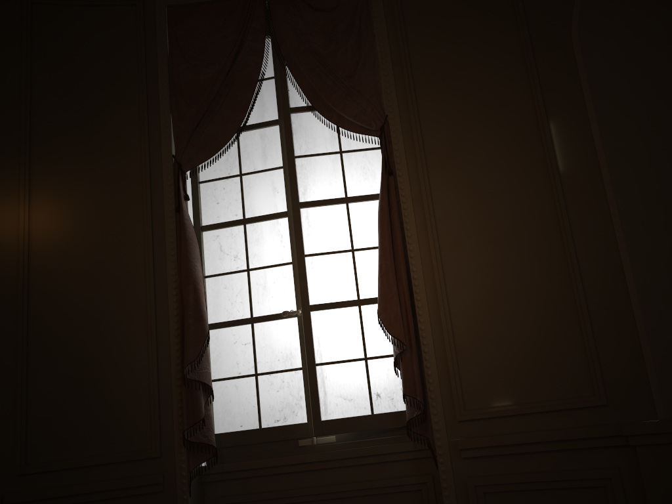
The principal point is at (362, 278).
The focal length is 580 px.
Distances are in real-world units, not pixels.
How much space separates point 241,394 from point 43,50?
2.39 m

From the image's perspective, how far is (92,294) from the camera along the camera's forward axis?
127 inches

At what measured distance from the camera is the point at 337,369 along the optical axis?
322 centimetres

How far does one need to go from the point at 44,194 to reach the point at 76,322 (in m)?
0.77

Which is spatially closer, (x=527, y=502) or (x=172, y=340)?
(x=527, y=502)

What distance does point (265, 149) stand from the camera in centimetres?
367

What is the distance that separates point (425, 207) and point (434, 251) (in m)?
0.25

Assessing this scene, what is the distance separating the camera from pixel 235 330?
345cm

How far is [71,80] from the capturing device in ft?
11.5

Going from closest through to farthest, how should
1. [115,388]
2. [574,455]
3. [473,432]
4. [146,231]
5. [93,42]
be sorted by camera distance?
[574,455] < [473,432] < [115,388] < [146,231] < [93,42]

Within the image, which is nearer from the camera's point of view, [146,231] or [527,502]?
[527,502]

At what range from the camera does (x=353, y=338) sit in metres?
3.26

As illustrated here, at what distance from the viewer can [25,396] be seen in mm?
3012

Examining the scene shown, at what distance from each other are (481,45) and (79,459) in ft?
9.90

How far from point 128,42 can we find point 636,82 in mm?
2954

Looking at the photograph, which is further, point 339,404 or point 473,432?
point 339,404

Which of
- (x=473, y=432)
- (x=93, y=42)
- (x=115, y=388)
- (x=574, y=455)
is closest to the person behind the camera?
(x=574, y=455)

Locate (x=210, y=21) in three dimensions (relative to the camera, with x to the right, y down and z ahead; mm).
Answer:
(-947, -1605, 3627)

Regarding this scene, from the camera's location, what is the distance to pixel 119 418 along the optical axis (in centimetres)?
309

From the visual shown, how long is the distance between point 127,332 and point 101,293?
27 centimetres

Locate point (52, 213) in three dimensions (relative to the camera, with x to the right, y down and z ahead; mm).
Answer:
(-1757, -369, 3290)

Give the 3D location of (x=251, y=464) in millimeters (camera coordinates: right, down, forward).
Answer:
(-620, 1031, 3226)

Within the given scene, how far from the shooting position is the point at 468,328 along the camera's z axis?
291 centimetres
